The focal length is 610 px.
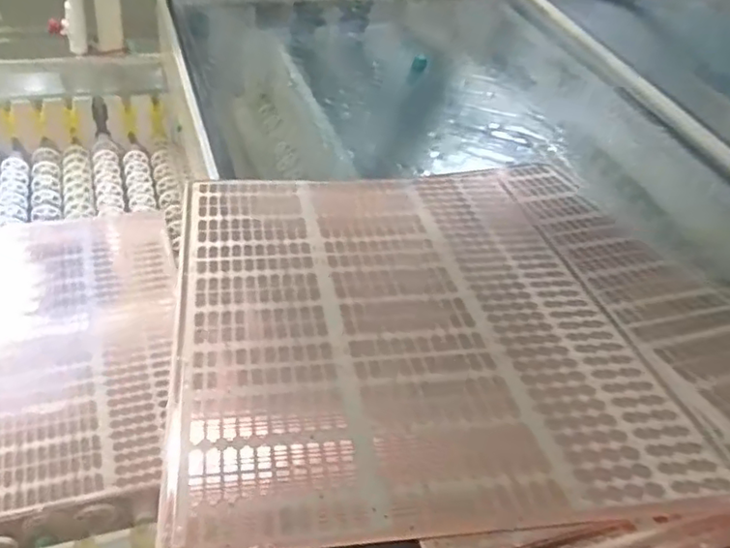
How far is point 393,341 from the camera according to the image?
457mm

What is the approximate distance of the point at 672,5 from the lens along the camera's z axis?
115.2 centimetres

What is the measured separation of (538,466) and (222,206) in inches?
14.30

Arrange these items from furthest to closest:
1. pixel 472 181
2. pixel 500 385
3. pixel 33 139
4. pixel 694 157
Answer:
1. pixel 33 139
2. pixel 694 157
3. pixel 472 181
4. pixel 500 385

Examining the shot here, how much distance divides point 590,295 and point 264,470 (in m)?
0.30

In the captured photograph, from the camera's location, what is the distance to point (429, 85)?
0.85 m

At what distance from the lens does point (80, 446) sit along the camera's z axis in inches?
22.63

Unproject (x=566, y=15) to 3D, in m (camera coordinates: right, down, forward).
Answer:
(0.319, -0.416, 1.050)

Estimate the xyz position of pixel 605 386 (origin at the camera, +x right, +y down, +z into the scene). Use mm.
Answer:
(163, 78, 440)

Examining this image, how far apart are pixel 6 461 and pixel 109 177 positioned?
465mm

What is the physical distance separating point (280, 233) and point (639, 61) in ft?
2.36

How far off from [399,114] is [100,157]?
0.46m

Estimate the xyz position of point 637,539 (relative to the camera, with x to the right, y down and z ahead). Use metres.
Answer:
(0.148, 0.146, 0.352)

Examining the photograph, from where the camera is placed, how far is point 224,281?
49.9cm

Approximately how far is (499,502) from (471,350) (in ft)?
0.41

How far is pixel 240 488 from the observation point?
345 millimetres

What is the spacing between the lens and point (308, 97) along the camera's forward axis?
822 mm

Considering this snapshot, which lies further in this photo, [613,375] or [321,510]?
[613,375]

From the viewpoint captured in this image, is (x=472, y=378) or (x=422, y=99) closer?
(x=472, y=378)

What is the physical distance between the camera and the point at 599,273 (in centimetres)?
55.8

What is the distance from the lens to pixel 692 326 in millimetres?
504

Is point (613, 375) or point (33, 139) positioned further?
point (33, 139)

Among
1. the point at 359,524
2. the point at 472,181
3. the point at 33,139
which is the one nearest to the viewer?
the point at 359,524
